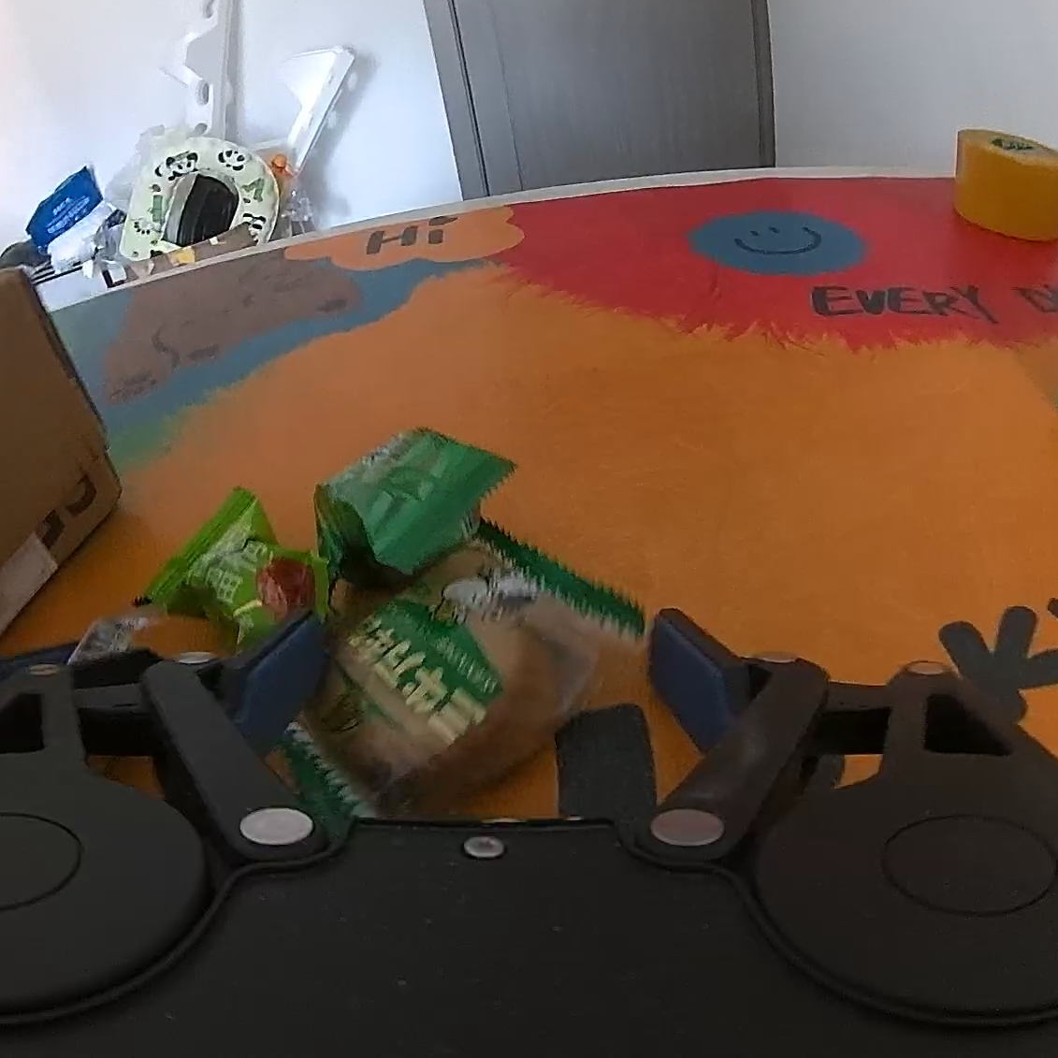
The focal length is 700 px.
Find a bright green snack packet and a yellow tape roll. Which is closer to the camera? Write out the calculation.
Bright green snack packet: pixel (404, 506), depth ≈ 16.9 cm
Yellow tape roll: pixel (1012, 181), depth ≈ 30.1 cm
Compare the depths: 16.9 < 30.1
Closer to the camera: bright green snack packet
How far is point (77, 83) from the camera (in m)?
1.557
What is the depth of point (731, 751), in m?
0.070
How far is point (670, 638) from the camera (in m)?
0.119
